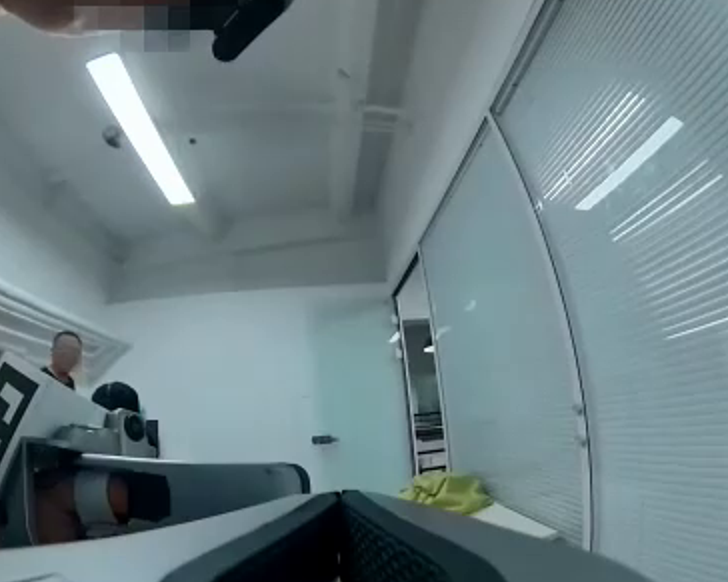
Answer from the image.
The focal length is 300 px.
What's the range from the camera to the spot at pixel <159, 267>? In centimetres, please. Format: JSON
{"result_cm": 307.6}
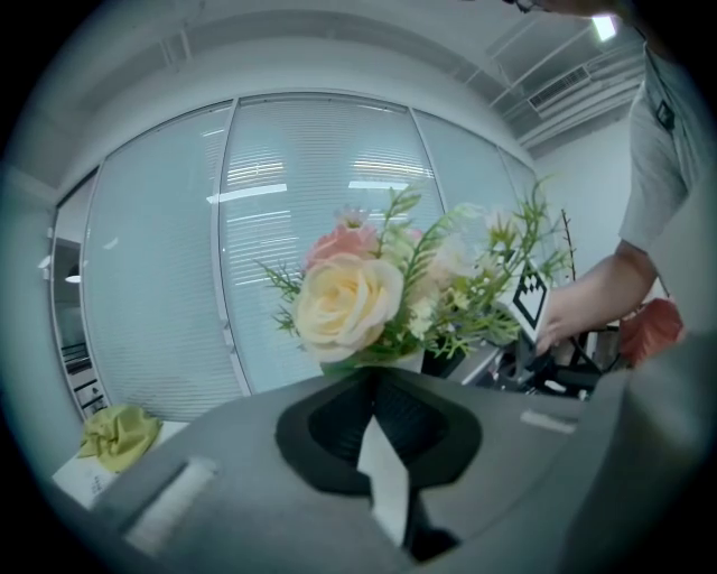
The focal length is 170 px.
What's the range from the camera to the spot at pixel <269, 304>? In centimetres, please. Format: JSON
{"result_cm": 60.5}
